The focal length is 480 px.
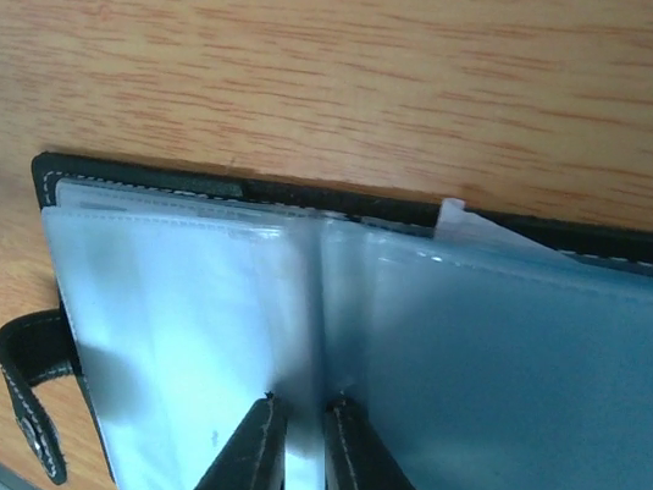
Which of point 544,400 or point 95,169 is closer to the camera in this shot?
point 544,400

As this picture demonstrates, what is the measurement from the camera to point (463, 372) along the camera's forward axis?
0.075 metres

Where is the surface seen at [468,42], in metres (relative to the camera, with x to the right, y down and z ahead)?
(0.019, -0.027, 0.064)

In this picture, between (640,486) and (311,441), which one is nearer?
(640,486)

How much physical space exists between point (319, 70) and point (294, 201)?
2.2 centimetres

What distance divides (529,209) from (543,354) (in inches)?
0.81

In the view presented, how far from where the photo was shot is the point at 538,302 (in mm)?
66

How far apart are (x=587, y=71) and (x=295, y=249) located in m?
0.046

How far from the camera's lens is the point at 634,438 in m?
0.067

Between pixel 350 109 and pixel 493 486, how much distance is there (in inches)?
2.59

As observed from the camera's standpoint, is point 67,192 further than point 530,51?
Yes

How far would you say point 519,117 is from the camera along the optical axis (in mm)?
65

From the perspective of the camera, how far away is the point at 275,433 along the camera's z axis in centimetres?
7.9

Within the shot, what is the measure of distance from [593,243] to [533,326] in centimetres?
1.4

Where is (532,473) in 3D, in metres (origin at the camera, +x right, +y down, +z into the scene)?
(0.032, 0.036, 0.076)

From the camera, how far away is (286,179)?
0.083 metres

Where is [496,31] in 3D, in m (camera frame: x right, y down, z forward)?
(0.022, -0.027, 0.062)

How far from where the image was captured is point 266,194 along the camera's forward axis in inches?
3.35

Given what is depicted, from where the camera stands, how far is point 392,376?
0.081 metres

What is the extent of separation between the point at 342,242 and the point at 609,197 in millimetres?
37

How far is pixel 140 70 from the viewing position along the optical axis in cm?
8.7
